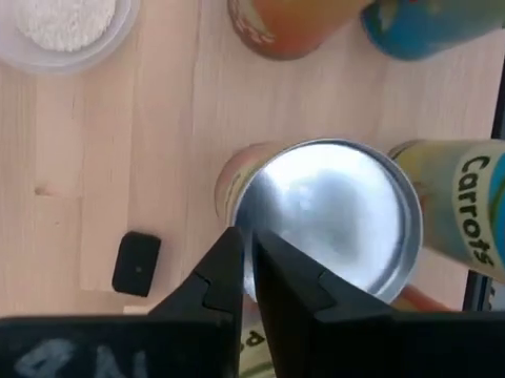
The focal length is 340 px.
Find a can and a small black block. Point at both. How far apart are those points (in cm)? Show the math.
Can: pixel (483, 179), depth ≈ 13.8 cm
Small black block: pixel (139, 245), depth ≈ 34.0 cm
Gap across the image ≈ 19.6 cm
Depth gap = 34.0 - 13.8 = 20.2 cm
Distance = √(gap across the image² + depth gap²) = √(19.6² + 20.2²) = 28.1 cm
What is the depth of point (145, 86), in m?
0.339
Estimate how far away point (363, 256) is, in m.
0.128
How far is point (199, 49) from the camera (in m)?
0.197
